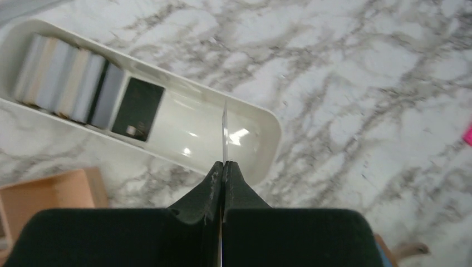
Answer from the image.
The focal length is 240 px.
Tell me how wide the dark card seen at 143,94 is. (Unit: inches) Digits only.

2.0

I need the length of the dark card seen at 143,94. (Unit: inches) Digits only.

3.3

Compute the norm of the vector from the dark card seen at 143,94 to the white tray seen at 184,140. (Unit: inches) Digits only.

3.5

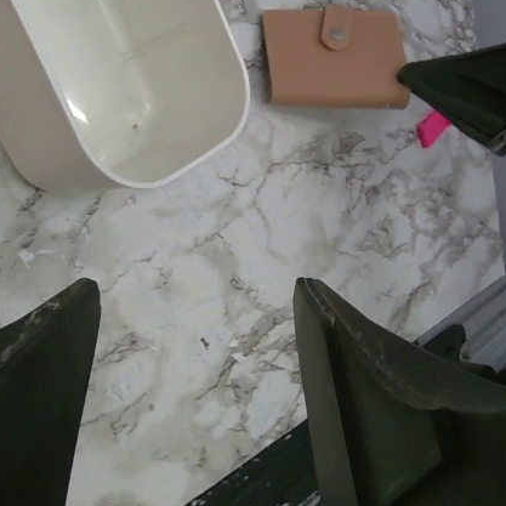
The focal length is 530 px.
Tell me how wide the tan card holder seen at 335,52 is. (Unit: inches) Digits only.

4.1

Compute the norm of the vector from the pink highlighter seen at 428,126 to the white tray seen at 74,7. (Unit: inches) Digits only.

15.9

